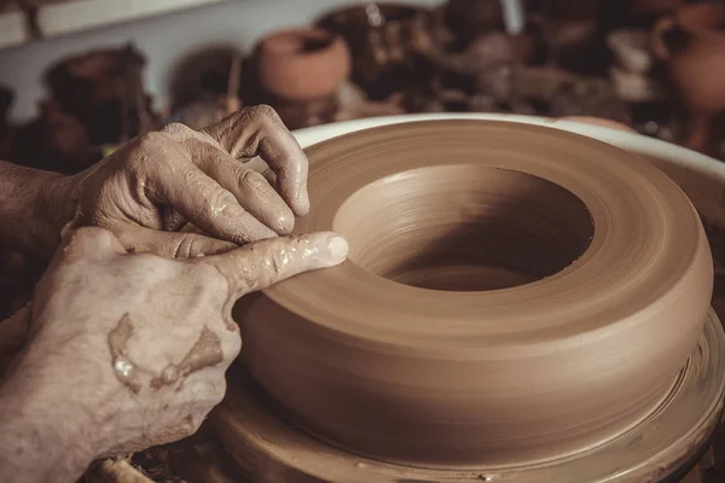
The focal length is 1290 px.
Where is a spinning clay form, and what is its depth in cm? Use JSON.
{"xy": [482, 295], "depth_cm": 73.3}
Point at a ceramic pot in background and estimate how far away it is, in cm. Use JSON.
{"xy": [302, 64], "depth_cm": 175.4}
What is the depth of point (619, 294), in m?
0.723
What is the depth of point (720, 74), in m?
1.697
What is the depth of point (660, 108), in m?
1.820
